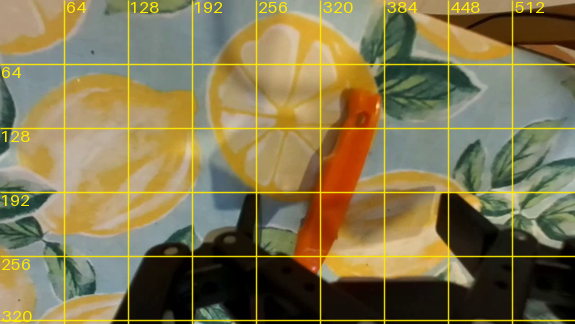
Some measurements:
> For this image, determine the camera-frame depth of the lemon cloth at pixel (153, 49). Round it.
5 inches.
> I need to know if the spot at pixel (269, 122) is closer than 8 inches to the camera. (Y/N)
Y.
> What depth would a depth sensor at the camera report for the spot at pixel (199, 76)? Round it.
5 inches.
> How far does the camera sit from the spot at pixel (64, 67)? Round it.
5 inches.
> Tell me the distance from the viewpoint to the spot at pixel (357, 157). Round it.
6 inches.
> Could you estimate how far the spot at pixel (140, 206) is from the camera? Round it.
6 inches.
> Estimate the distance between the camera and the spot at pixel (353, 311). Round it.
3 inches.
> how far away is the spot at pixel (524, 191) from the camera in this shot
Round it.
7 inches.
